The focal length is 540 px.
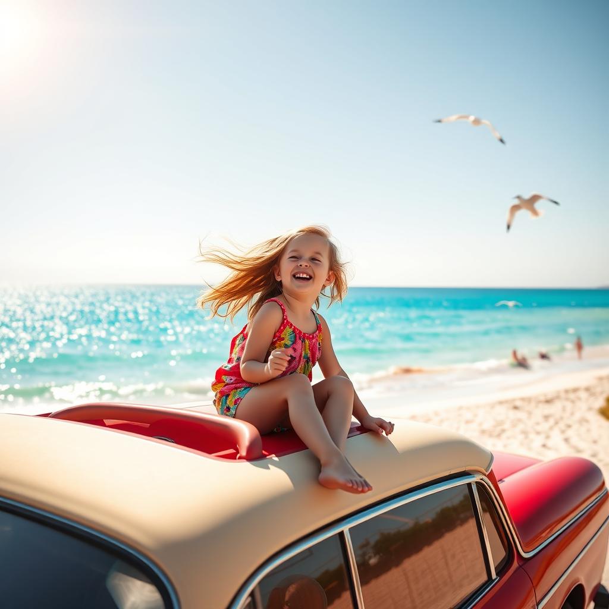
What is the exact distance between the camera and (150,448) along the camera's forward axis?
1.55m

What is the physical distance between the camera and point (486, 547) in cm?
205

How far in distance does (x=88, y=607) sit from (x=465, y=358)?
2920 centimetres

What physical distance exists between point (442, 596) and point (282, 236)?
5.62ft

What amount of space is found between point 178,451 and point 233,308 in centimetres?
150

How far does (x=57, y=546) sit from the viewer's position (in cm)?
128

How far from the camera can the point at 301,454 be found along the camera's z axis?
5.55 ft

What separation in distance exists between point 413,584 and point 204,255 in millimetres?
1928

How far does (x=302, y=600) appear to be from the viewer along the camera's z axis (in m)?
1.34

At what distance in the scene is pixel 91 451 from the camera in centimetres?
153

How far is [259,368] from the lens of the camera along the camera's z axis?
7.29 ft

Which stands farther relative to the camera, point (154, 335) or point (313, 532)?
point (154, 335)

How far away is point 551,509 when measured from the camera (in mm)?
2604

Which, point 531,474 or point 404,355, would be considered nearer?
point 531,474

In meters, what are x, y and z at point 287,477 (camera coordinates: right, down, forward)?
(-0.05, 0.47, 1.49)

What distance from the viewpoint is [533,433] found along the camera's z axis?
9.55m

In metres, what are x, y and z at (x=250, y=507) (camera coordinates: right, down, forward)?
(-0.13, 0.48, 1.30)

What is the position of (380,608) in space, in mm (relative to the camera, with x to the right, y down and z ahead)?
(216, 856, 1537)

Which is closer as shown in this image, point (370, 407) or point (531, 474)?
point (531, 474)

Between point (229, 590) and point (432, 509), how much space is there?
3.00 ft

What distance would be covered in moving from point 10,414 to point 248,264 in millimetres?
1302

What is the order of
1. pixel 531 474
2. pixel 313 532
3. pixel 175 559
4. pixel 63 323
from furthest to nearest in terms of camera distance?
pixel 63 323
pixel 531 474
pixel 313 532
pixel 175 559

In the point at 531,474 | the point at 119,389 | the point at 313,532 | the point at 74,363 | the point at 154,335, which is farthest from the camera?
the point at 154,335
